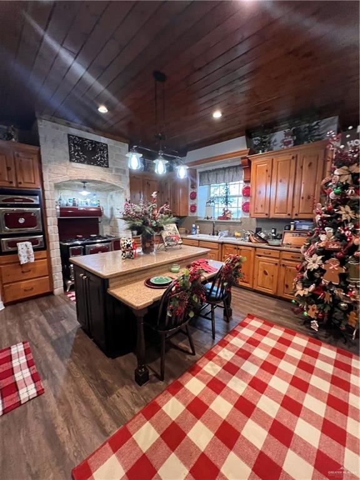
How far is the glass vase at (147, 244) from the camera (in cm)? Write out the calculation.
Endpoints: (147, 232), (148, 254)
Real size ≈ 29.6 cm
Apparent size = √((148 - 147)² + (254 - 232)²) = 22 px
Focal length ≈ 190 px
Depth = focal length × real size / apparent size = 190 × 29.6 / 22 = 255.6 cm
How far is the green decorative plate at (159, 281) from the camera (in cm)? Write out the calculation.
Endpoints: (149, 280), (172, 280)
Real size ≈ 24.2 cm
Apparent size = 172 - 149 = 23 px
Depth = focal length × real size / apparent size = 190 × 24.2 / 23 = 199.9 cm
